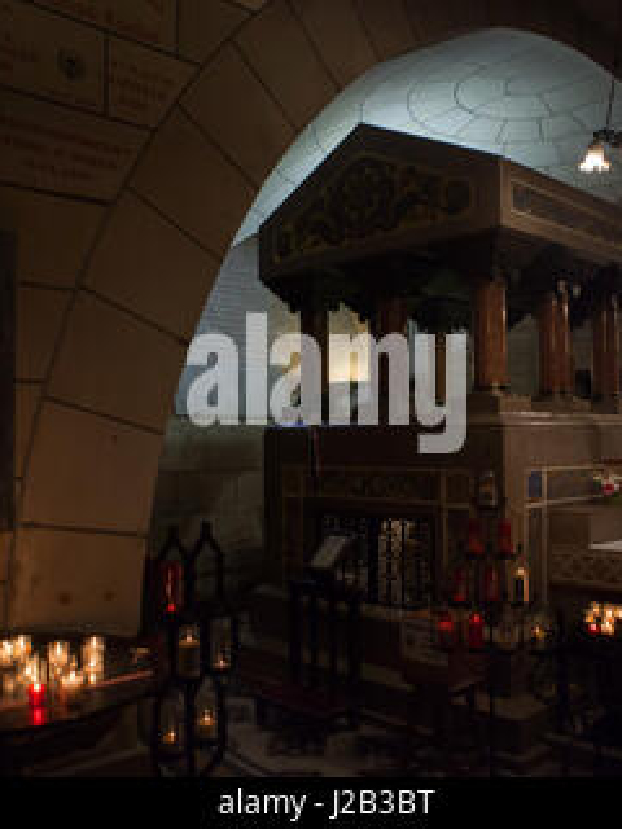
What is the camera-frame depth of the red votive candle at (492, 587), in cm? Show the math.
Edge pixels: (491, 567), (491, 602)
Physical span across the line of sight ~ 24.7 cm
Span in the image = 602 - 567 = 35 px
Focal length ~ 720 px
Depth = focal length * physical span / span in the image = 720 * 24.7 / 35 = 508.1 cm
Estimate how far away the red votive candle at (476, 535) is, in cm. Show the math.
Edge pixels: (476, 517), (476, 557)
Physical span across the line of sight ~ 29.2 cm
Span in the image = 557 - 517 = 40 px
Depth = focal length * physical span / span in the image = 720 * 29.2 / 40 = 525.6 cm
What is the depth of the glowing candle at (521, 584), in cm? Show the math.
Edge pixels: (520, 566), (521, 603)
Physical span across the line of sight ~ 27.2 cm
Span in the image = sqrt((521 - 520)**2 + (603 - 566)**2) = 37 px
Depth = focal length * physical span / span in the image = 720 * 27.2 / 37 = 529.3 cm
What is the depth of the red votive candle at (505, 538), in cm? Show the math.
Edge pixels: (505, 518), (505, 557)
Physical span across the line of sight ~ 28.1 cm
Span in the image = 557 - 518 = 39 px
Depth = focal length * physical span / span in the image = 720 * 28.1 / 39 = 518.8 cm
